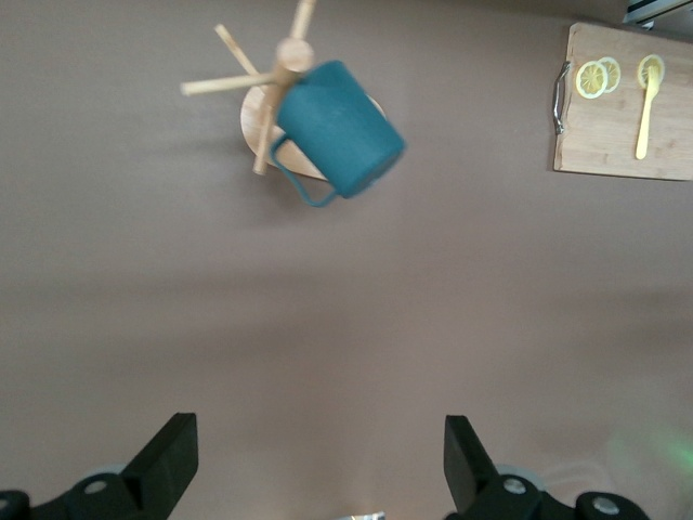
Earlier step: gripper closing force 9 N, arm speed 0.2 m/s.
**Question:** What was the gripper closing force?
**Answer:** 9 N

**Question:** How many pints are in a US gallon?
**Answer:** 8 pints

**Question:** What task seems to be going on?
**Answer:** Probably handling a mug at a rack

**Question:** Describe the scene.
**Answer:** A blue mug hangs on a wooden stand with several pegs, on a plain greyish-brown surface. At the upper right is a wooden board with a metal handle, holding lemon slices and a small light-coloured utensil. Two black gripper fingers show at the bottom edge.

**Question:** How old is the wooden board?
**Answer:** Can't tell from the photo

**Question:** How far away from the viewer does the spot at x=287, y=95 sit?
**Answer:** That's 35.6 cm.

